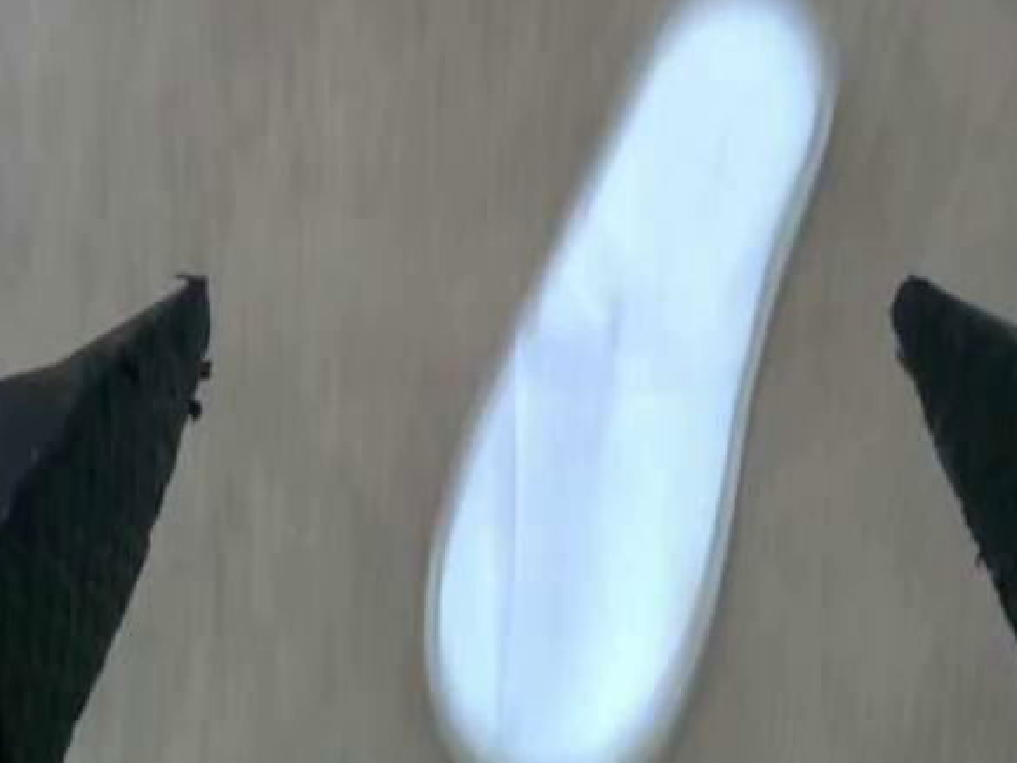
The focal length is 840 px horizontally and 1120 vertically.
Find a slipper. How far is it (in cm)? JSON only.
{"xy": [583, 539], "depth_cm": 37.6}
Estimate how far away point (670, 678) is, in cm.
36.5
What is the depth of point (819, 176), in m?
0.430
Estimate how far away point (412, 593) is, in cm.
41.0
